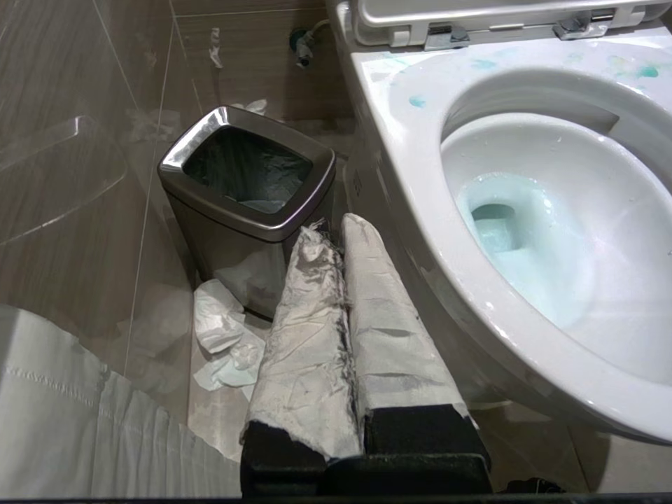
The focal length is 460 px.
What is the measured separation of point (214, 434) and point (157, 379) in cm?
18.6

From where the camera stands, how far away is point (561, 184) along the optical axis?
636 millimetres

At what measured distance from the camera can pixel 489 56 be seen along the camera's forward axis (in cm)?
57.5

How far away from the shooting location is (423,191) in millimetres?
469

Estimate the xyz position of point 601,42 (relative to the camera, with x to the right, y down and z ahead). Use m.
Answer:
(0.317, -0.252, 0.583)

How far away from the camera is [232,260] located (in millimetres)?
694

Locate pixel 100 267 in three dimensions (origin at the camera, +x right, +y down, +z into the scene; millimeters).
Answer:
(-229, 15, 426)

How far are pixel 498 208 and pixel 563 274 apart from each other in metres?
0.125

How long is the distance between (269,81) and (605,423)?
36.35 inches

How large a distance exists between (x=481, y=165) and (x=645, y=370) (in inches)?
11.57

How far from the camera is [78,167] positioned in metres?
0.402

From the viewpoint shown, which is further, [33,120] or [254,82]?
[254,82]

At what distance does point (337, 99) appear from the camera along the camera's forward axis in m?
1.088

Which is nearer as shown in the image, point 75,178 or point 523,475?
point 75,178

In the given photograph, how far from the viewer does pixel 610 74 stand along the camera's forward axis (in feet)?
1.839

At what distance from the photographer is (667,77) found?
55.8 centimetres

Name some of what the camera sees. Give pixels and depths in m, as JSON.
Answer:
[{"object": "bowl", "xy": [403, 111], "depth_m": 0.533}]

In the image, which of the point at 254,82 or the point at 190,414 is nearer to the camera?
the point at 190,414
